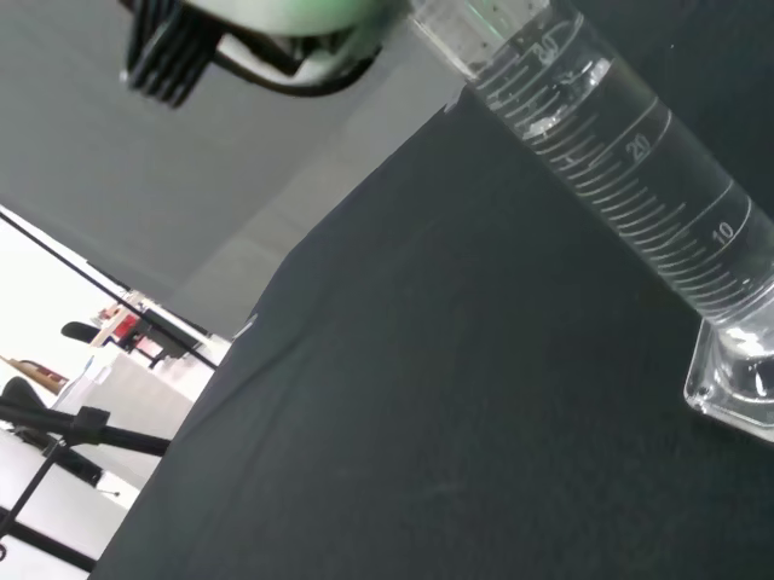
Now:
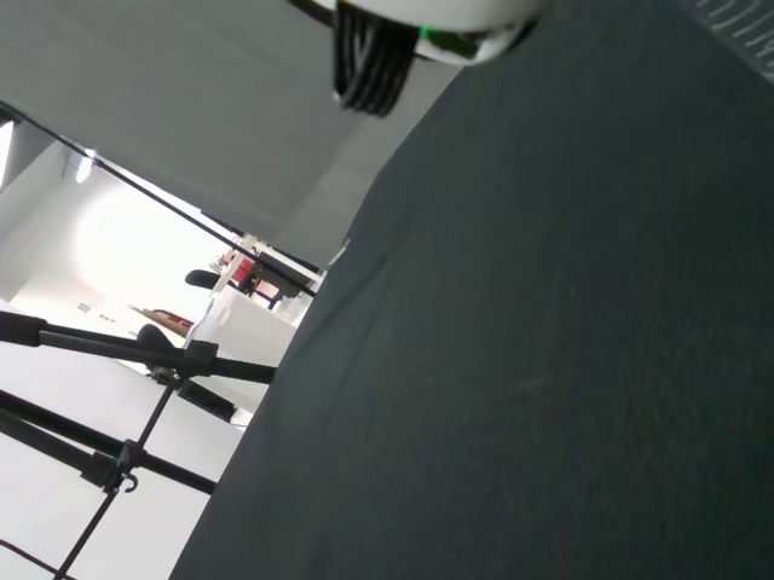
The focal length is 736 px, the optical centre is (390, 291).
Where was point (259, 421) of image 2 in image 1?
[147, 498]
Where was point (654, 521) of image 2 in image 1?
out of view
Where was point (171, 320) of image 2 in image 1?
[39, 373]
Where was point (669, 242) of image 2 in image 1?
[571, 371]
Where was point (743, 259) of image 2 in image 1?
[632, 396]
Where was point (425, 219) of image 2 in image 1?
[339, 308]
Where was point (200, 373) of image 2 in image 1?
[88, 442]
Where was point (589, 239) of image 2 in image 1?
[500, 356]
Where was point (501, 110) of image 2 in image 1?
[417, 215]
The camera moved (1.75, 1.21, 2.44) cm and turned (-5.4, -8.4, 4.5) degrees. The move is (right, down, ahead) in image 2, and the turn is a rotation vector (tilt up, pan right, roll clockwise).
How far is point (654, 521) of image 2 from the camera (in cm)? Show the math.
Match in image 1: out of view, so can't triangulate
Depth ≈ 16.0 cm
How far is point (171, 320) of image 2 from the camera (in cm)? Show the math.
Match in image 1: (39, 373)
Lens distortion: small
Without the rotation = (39, 373) rotated by (5.4, 8.4, -4.5) degrees = (170, 322)
Disparity in y = 322 − 320 = 2 px, too small to triangulate
Depth ≈ 728.4 cm
